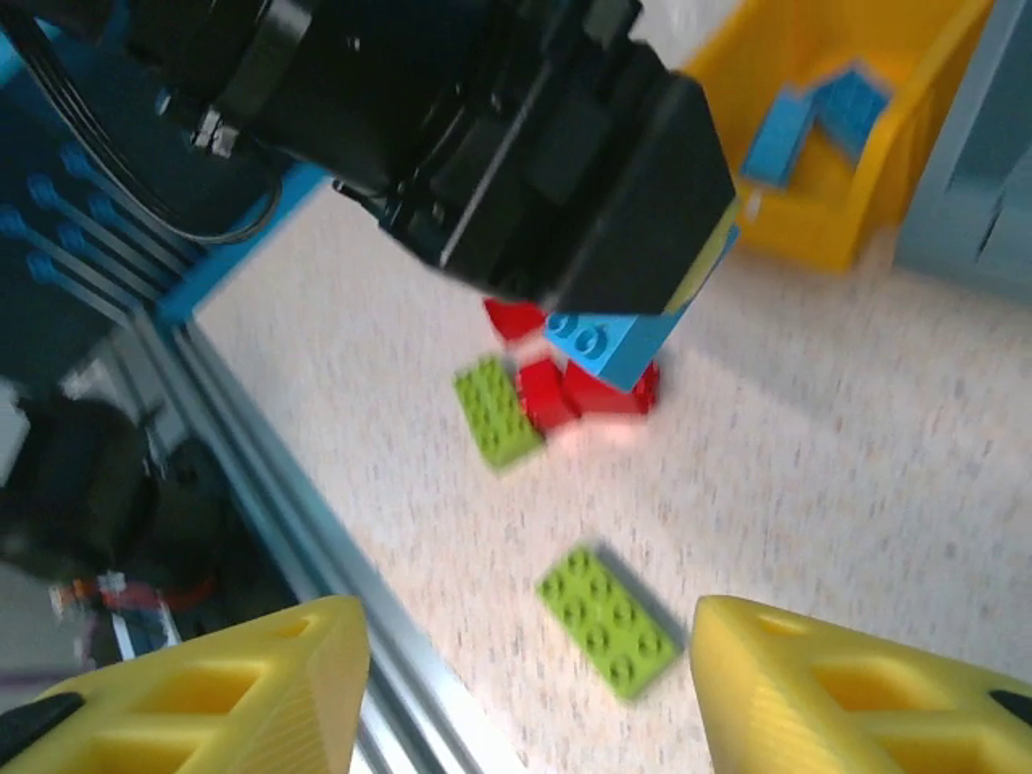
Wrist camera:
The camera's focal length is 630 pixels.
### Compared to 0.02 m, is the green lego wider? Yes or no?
yes

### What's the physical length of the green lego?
0.065 m

